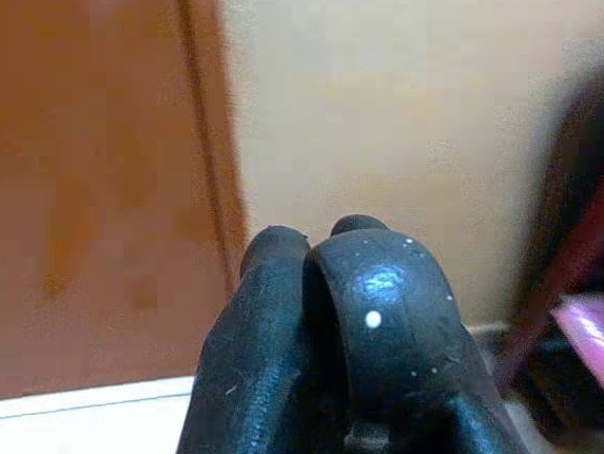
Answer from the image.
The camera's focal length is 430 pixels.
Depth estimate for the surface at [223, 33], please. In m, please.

0.438 meters.

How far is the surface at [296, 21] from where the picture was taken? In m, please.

0.437 meters.

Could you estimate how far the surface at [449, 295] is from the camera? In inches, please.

2.5 inches.

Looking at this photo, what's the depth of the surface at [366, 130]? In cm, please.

53.1 centimeters.

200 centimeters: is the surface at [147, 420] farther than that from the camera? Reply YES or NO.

NO.

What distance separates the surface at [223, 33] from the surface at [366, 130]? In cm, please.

20.3 centimeters.

